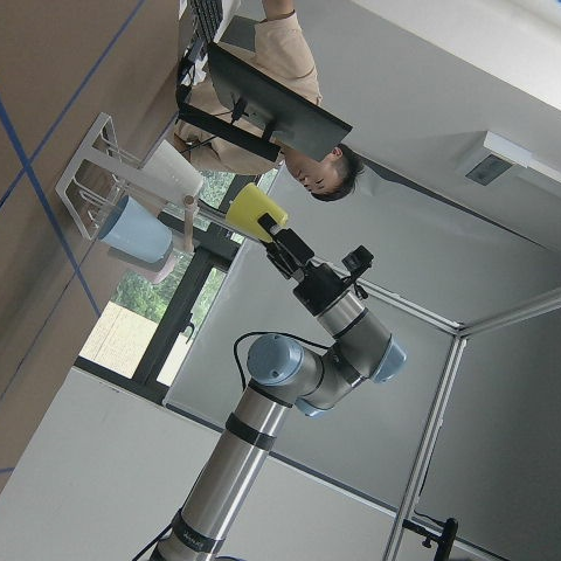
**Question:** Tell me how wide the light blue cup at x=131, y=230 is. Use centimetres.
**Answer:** 6.5

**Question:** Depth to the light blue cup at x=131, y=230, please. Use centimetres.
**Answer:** 74.4

